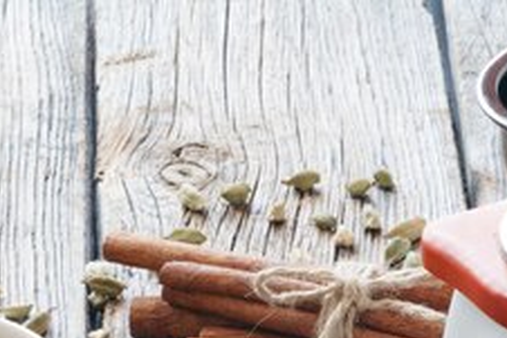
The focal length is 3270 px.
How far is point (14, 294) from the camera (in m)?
1.03
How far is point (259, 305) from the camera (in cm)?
98.2
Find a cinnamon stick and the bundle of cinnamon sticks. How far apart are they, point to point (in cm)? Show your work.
Cinnamon stick: at (384, 314), depth ~ 96.5 cm
Bundle of cinnamon sticks: at (265, 327), depth ~ 98.0 cm
Offset in the image plane ~ 3.5 cm
Depth offset = 98.0 - 96.5 = 1.5 cm
Distance = sqrt(offset in the image plane**2 + depth offset**2) = sqrt(3.5**2 + 1.5**2) = 3.8 cm
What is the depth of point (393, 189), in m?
1.08
